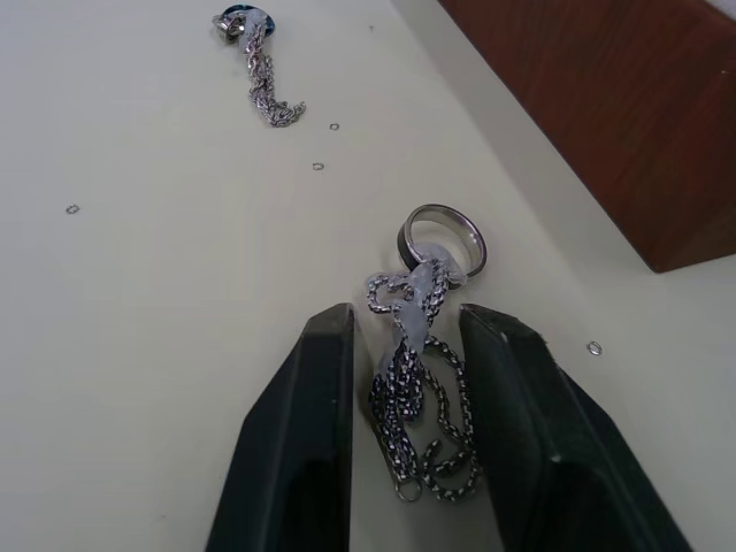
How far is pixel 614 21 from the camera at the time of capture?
0.108 m

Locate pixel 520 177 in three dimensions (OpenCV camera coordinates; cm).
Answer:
(4.7, -3.0, 13.8)

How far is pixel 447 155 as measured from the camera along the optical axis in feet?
0.473

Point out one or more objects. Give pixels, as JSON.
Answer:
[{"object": "silvery chain", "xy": [421, 401]}]

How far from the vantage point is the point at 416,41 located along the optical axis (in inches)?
7.16

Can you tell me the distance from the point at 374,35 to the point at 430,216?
0.106 metres

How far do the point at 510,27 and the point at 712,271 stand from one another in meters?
0.100

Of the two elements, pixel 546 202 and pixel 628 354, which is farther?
pixel 546 202

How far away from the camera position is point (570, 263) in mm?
119

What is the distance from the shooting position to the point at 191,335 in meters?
0.104

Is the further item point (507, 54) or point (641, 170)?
point (507, 54)

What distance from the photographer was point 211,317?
10.7cm

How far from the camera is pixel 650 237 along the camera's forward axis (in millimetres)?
115

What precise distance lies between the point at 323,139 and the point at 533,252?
0.242ft

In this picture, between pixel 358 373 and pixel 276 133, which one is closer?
pixel 358 373

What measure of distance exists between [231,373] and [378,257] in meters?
0.046

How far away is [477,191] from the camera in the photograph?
0.135 metres

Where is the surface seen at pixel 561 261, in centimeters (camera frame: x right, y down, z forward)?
(5.1, -0.4, 12.0)
